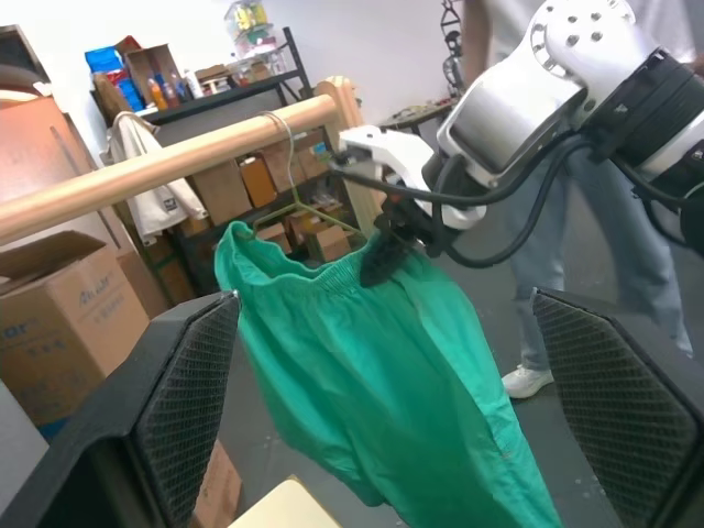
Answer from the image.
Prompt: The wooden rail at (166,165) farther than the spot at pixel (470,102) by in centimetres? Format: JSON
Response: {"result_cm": 14.3}

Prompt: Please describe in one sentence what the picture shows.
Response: A robotic arm reaches towards a green garment hanging from a wooden rail, while a person stands behind it and boxes and shelves fill the background.

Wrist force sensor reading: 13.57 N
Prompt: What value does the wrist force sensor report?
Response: 13.57 N

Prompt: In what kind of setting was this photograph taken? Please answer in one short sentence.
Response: It was taken indoors, in a cluttered room with a grey floor, cardboard boxes and shelving.

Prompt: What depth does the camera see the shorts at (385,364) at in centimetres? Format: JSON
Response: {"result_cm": 36.7}

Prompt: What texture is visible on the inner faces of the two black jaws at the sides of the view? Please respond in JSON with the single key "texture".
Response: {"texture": "fine mesh-like grid"}

